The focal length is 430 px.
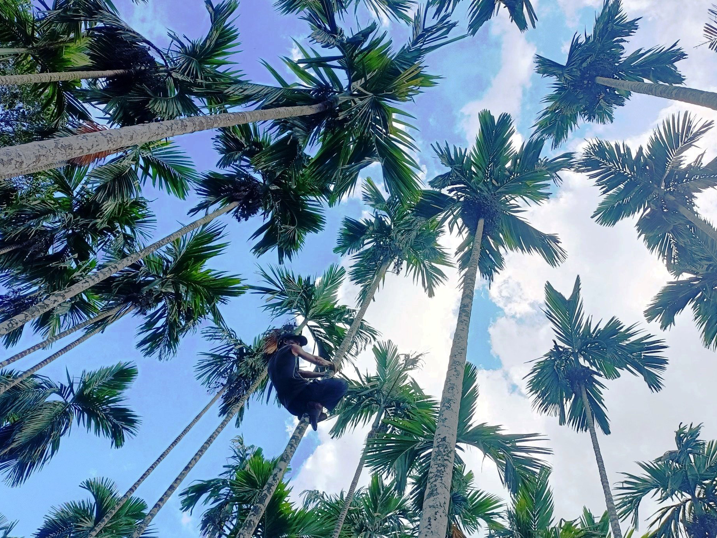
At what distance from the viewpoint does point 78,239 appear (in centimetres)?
954

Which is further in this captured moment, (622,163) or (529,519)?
(622,163)

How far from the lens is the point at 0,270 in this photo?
371 inches

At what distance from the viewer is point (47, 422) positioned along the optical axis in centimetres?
1053

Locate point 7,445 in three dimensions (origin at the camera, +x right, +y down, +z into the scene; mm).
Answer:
(-8522, 4283, 10341)

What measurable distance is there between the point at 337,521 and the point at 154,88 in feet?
29.8

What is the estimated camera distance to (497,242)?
32.0 ft

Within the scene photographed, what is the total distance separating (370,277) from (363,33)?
684 centimetres

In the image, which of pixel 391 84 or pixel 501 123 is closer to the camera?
pixel 391 84

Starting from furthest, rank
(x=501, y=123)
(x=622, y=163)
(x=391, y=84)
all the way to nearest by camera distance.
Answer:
1. (x=622, y=163)
2. (x=501, y=123)
3. (x=391, y=84)

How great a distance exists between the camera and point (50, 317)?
10.2 meters

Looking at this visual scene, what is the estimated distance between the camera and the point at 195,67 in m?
6.99

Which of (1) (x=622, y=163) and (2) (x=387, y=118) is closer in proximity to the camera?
(2) (x=387, y=118)

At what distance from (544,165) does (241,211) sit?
22.1ft

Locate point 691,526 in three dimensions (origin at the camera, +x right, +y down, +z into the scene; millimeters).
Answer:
(7538, 5816, 9631)

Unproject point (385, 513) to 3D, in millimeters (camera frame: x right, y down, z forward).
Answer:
(623, 5702, 9953)

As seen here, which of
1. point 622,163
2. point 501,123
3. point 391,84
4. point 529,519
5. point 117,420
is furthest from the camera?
point 622,163

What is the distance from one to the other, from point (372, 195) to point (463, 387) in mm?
6484

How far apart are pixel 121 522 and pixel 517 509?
33.9 feet

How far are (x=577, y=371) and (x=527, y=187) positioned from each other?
5.90 m

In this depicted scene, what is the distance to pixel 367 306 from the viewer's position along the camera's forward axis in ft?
33.8

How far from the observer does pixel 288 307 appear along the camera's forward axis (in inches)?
425

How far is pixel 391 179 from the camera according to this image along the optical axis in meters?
6.75
